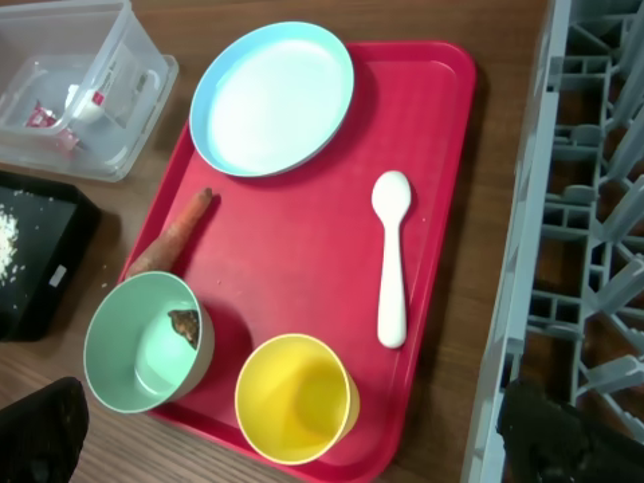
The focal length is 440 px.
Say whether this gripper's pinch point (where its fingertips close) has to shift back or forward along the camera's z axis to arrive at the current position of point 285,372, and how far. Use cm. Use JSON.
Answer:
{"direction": "forward", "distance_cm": 22.1}

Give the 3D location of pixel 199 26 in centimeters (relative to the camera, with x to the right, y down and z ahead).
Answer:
(-16.7, -29.3, 57.8)

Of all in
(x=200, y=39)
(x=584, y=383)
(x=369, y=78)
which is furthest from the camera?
(x=200, y=39)

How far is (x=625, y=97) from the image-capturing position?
339mm

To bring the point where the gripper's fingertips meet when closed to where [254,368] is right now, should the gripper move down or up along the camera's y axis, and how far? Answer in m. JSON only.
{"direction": "down", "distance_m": 0.050}

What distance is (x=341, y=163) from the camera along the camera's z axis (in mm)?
425

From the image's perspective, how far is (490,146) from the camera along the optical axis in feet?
1.282

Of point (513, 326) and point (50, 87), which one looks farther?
point (50, 87)

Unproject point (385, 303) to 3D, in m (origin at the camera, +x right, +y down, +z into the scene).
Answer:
(0.050, 0.050, 0.352)

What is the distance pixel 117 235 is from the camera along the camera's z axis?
477 mm

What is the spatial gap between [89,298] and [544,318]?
1.409 feet

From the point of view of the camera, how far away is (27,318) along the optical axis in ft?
1.394

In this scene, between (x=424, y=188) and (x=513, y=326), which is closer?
(x=513, y=326)

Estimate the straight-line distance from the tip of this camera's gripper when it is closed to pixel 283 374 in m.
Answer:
0.231

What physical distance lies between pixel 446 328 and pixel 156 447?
0.874 feet

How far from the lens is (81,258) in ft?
1.559

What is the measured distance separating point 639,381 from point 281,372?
0.209 meters

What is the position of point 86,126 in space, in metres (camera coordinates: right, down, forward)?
(-0.250, -0.122, 0.444)

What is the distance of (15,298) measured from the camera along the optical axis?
1.578 feet

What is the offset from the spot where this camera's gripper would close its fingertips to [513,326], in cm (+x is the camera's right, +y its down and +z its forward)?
(10.7, 1.0, 14.1)

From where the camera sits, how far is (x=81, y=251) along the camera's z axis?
47.2cm

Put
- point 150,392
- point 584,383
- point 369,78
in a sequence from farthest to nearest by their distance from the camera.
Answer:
point 369,78
point 150,392
point 584,383

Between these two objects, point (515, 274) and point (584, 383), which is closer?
point (515, 274)

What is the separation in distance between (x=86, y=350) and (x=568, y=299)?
382 mm

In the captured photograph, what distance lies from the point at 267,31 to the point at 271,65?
1.50 inches

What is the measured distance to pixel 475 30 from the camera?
1.456ft

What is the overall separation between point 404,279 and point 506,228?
0.091 m
